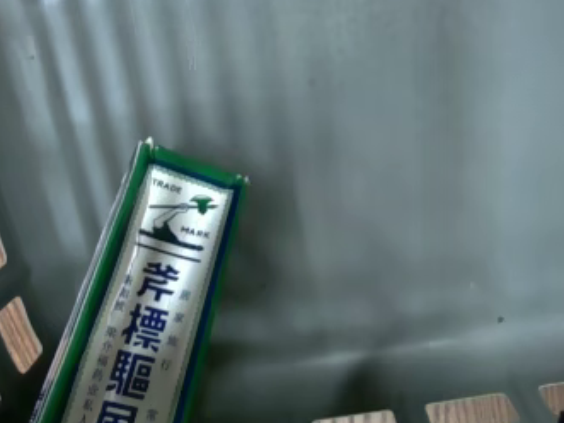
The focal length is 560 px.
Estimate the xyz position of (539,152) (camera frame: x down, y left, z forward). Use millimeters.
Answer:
(-18, -77, 164)

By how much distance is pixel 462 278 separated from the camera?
0.17 m

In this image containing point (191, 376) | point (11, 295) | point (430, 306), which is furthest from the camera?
point (430, 306)

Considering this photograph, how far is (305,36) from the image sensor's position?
6.08 inches

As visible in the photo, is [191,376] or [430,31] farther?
[430,31]

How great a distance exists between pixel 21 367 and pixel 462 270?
13.3cm

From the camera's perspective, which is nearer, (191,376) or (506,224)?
(191,376)

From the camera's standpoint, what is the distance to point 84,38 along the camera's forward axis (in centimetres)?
15.2

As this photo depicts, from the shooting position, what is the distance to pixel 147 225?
135 millimetres

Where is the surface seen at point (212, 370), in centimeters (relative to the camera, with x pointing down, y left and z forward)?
(5.3, 2.3, 18.1)

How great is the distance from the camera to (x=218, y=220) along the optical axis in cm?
14.1

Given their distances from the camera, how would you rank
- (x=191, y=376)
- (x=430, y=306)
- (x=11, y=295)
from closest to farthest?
1. (x=191, y=376)
2. (x=11, y=295)
3. (x=430, y=306)

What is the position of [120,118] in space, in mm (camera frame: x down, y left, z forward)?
(-26, 46, 158)

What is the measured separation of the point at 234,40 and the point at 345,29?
3.1 centimetres

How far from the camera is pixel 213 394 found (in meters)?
0.18

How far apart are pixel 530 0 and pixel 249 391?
0.14 metres

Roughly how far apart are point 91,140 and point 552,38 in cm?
13.4

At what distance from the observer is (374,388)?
0.17 m

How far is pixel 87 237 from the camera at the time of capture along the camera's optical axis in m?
0.17

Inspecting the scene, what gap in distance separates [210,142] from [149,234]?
0.128 ft

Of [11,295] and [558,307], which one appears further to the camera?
[558,307]

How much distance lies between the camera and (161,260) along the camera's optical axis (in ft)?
0.44

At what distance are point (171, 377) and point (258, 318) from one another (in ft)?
0.18
